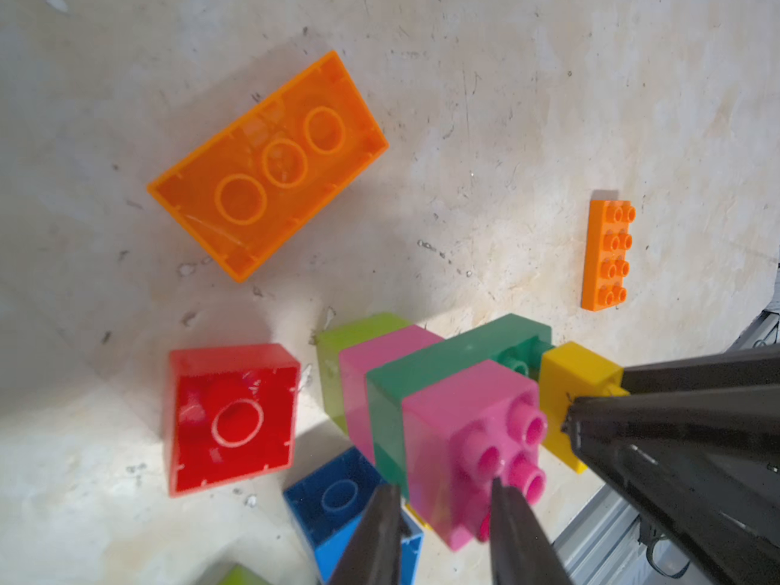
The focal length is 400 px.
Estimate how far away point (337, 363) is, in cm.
12.9
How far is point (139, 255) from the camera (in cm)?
10.9
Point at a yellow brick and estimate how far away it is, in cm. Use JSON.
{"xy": [574, 372], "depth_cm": 11.7}
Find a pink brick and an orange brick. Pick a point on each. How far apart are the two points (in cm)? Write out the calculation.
Pink brick: pixel (475, 421), depth ≈ 9.0 cm
Orange brick: pixel (250, 186), depth ≈ 11.2 cm
Difference across the image ≈ 8.1 cm
Depth difference = 11.2 - 9.0 = 2.2 cm
Distance = √(difference across the image² + depth difference²) = √(8.1² + 2.2²) = 8.4 cm
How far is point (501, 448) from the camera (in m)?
0.09
